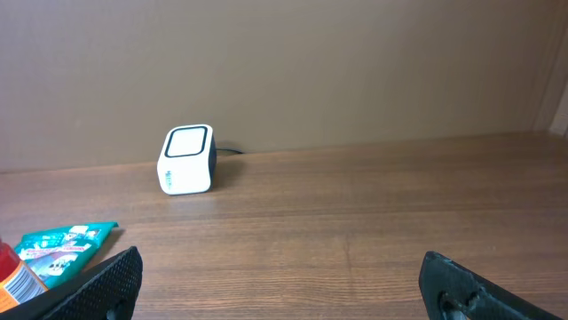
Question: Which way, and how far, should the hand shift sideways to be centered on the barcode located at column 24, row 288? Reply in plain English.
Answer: 190 millimetres to the left to line up with the barcode located at column 24, row 288.

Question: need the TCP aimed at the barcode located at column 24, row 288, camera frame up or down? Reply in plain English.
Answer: Shift down, then it points at the barcode located at column 24, row 288.

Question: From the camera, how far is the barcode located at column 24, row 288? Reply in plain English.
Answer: Depth: 211 millimetres.

